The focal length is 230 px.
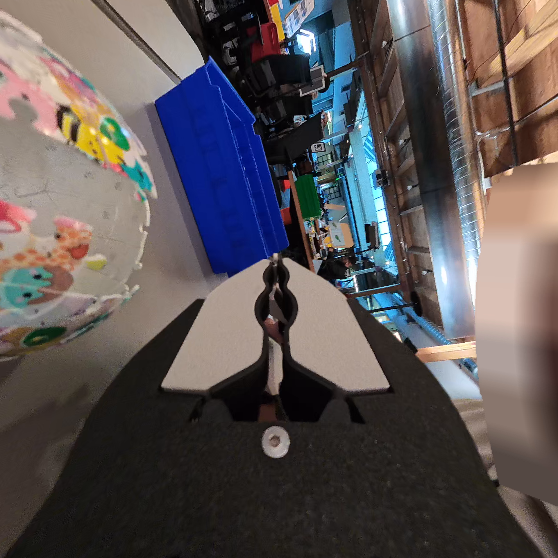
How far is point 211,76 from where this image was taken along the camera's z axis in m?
0.331

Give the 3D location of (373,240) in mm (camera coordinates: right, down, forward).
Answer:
(1051, -430, 2594)

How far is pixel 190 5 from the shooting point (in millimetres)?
2391

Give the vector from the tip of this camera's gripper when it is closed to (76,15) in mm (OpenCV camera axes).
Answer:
(-208, -262, 99)

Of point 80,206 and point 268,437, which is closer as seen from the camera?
point 268,437

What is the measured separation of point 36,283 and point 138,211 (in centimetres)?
4.2

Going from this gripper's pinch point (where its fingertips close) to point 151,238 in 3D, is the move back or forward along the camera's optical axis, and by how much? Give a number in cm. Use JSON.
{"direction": "forward", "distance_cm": 13.2}

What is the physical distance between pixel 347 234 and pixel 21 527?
2703 millimetres

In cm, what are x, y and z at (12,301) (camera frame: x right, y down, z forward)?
(-7.7, 0.6, 6.7)

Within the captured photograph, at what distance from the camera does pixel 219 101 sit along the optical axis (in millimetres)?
308

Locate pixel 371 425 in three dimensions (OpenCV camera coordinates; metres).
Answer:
(0.022, 0.035, 0.055)

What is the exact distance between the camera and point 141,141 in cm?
29.5

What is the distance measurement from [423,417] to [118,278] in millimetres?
113

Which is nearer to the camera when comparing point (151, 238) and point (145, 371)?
point (145, 371)

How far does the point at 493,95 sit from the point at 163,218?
4.738 meters

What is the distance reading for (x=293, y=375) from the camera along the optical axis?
7.0 cm

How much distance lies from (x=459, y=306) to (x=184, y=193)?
15.512 feet

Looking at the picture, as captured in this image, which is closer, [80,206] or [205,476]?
[205,476]

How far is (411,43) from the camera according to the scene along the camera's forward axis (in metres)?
3.415

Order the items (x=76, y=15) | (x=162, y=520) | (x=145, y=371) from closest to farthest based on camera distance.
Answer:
(x=162, y=520), (x=145, y=371), (x=76, y=15)

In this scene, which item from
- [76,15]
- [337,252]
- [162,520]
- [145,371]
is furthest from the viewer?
[337,252]

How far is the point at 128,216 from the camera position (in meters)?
0.090

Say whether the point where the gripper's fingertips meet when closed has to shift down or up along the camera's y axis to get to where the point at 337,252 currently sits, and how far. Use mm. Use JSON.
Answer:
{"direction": "up", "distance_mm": 368}

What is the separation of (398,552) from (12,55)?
140 millimetres

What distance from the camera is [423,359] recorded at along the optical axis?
12.542ft

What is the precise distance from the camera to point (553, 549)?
208 mm

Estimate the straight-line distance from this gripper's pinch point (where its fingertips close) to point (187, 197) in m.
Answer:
0.289
